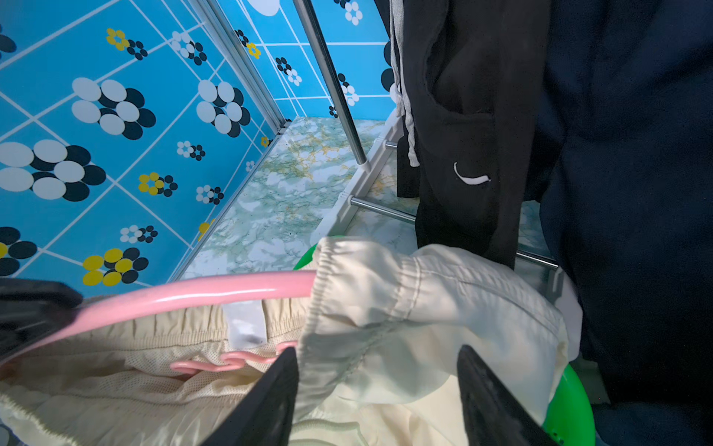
[request] Is the spot at pixel (637, 112) more distant from the camera than 400 mm?
[reply] no
[request] Distance from camera: which is greater, the spot at pixel (241, 402) or the spot at pixel (597, 40)?
[reply] the spot at pixel (597, 40)
[request] Now find how far the spot at pixel (241, 402) is from the spot at pixel (282, 345). Use millimetres.
[reply] 157 mm
[request] From where this photo was taken, how far away is the spot at pixel (282, 345)? Use millimetres.
[reply] 206 mm
